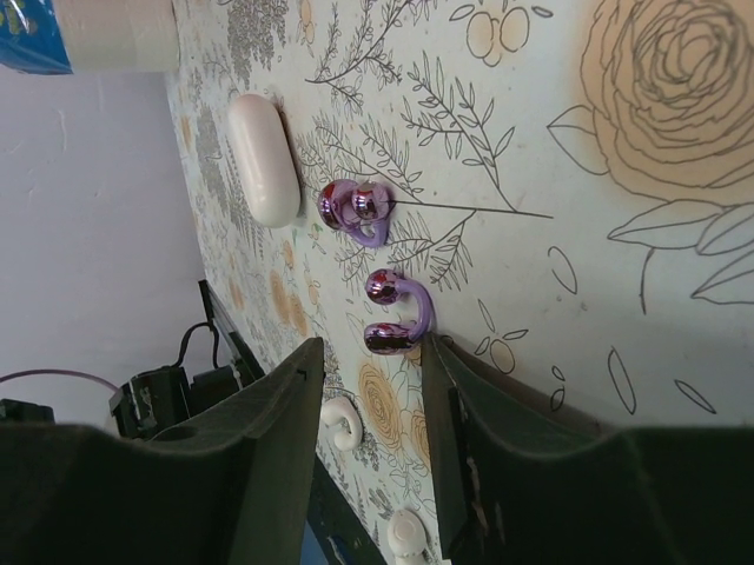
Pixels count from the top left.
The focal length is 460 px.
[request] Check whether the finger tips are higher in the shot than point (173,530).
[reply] yes
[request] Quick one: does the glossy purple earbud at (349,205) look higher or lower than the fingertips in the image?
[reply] higher
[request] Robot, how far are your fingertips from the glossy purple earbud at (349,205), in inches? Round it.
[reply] 2 in
